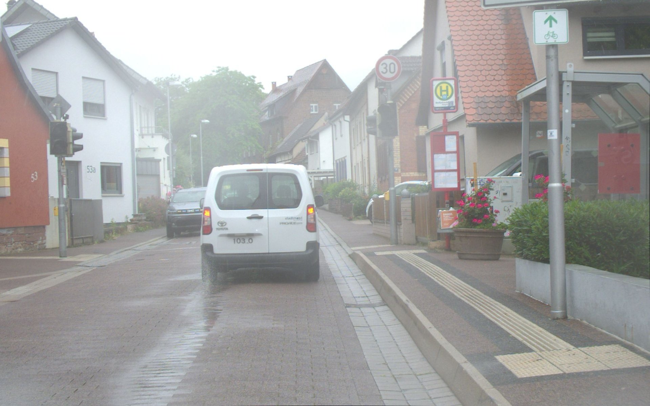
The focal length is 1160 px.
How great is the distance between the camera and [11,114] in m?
28.2

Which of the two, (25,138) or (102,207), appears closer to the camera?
(25,138)

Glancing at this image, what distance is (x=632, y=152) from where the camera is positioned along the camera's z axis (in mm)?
14335

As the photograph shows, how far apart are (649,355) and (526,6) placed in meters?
3.46

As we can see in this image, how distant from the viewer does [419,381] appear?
881 cm

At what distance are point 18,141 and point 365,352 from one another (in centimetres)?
1995

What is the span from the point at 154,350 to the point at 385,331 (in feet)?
8.52

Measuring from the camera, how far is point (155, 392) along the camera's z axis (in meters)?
8.37

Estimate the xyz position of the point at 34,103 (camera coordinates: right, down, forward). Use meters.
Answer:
(-7.27, -2.39, 29.22)

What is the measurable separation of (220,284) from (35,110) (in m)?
14.2

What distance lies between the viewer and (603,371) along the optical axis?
758 centimetres

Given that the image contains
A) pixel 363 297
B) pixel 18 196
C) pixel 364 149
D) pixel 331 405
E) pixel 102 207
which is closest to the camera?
pixel 331 405

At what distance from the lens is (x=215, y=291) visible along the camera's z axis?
1616 centimetres

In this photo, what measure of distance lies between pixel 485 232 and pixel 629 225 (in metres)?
7.44

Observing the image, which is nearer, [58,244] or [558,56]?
[558,56]

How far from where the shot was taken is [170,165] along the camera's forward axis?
63638 mm

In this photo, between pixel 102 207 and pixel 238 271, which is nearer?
pixel 238 271

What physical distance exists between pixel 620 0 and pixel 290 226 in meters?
7.76

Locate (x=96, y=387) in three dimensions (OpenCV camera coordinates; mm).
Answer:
(-1671, 1381, 8567)

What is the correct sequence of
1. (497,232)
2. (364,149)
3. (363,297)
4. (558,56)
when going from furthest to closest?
(364,149), (558,56), (497,232), (363,297)

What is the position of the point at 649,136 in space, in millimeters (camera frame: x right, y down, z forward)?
(4035, -771, 14346)

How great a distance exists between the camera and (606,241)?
10.8 m

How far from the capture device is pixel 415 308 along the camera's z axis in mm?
12191
